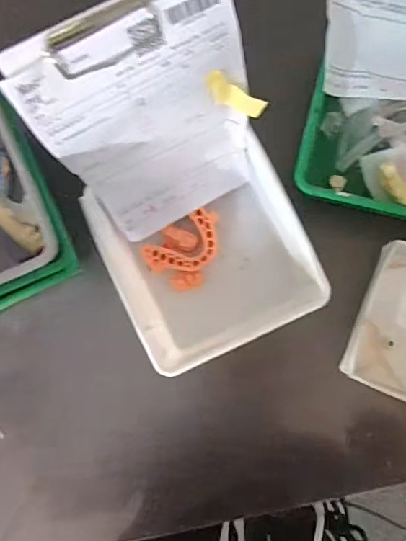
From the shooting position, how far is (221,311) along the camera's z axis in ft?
1.524

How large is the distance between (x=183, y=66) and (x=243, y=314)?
0.760 feet

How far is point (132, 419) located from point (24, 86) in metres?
0.361

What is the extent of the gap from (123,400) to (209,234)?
213mm

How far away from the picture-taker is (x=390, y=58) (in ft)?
1.379

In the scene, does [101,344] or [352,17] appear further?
[101,344]

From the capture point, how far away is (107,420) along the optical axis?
0.527 meters

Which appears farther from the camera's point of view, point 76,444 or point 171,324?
point 76,444

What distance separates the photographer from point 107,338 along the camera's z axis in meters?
0.525

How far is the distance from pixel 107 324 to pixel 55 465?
153 millimetres

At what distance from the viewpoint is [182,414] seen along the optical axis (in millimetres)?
550

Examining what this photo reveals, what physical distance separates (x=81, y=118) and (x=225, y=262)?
196 millimetres

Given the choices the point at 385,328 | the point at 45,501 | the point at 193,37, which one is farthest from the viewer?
the point at 45,501

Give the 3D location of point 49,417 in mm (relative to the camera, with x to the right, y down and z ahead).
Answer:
(-159, 152, 511)

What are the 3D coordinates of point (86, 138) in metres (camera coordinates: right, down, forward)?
(-0.081, -0.092, 0.342)

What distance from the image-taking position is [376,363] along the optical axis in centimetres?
44.3

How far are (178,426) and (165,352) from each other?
16.1 centimetres

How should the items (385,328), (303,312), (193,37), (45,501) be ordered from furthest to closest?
(45,501), (385,328), (303,312), (193,37)

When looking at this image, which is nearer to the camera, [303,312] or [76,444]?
[303,312]

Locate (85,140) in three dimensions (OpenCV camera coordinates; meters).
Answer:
(-0.082, -0.091, 0.344)

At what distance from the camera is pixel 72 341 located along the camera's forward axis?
0.516 m

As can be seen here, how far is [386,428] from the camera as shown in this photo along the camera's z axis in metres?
0.571

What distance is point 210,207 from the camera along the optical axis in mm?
454
